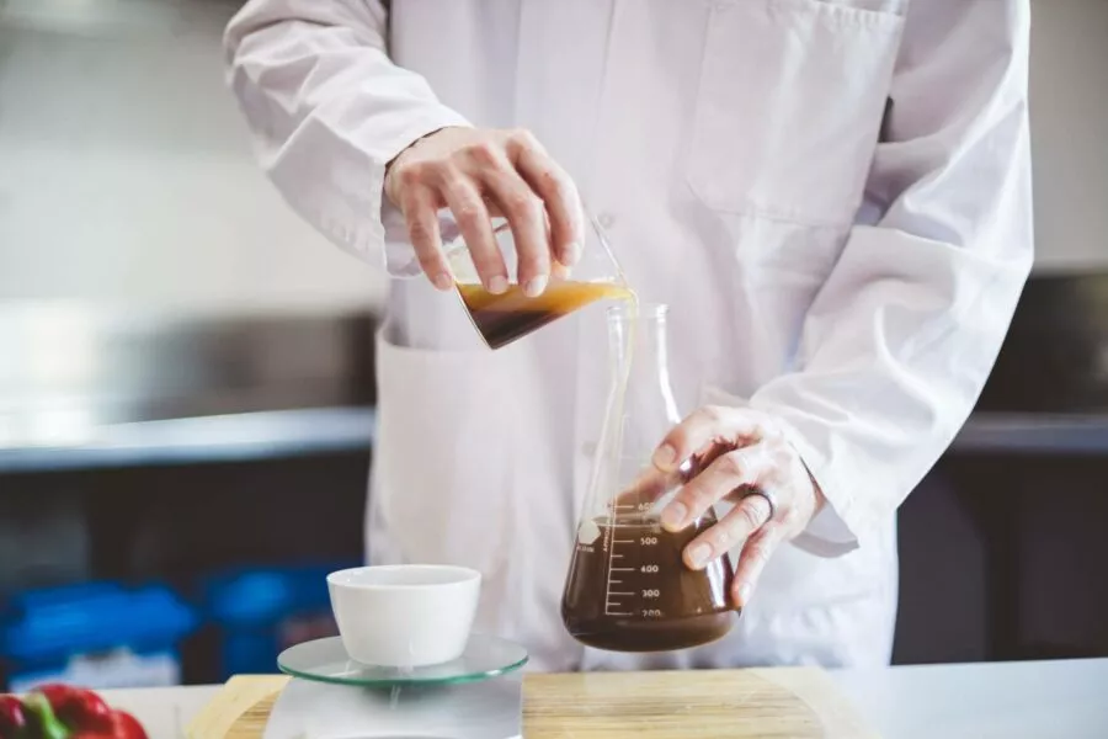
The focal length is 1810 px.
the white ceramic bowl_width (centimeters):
8.8
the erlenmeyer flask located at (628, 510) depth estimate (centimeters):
119.6
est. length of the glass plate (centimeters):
15.6
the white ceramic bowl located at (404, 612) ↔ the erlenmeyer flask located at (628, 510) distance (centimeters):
16.7
